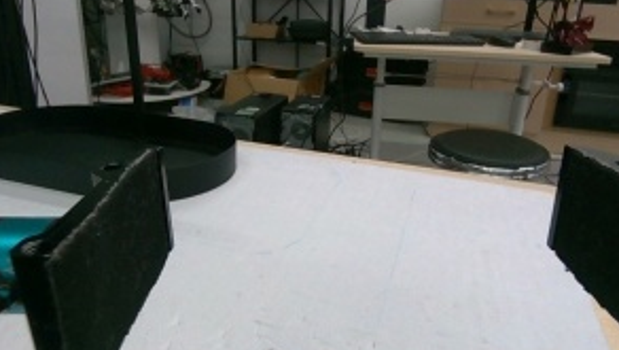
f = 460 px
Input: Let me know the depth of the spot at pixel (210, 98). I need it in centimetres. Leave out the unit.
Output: 333.3
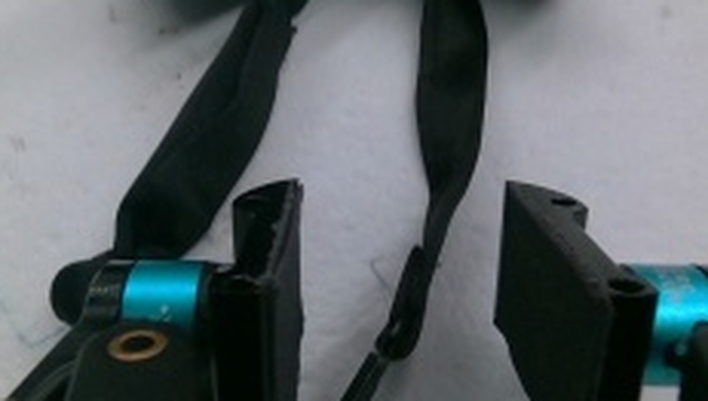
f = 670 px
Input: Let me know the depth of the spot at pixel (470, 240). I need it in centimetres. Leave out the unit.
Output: 12.4
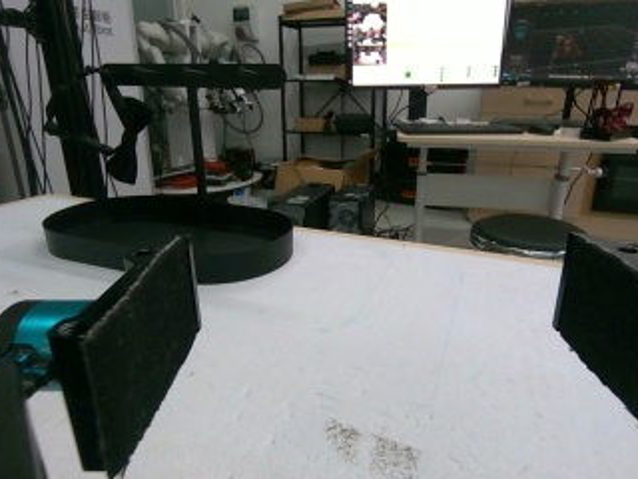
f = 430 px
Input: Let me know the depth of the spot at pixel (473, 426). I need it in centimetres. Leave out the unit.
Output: 23.1
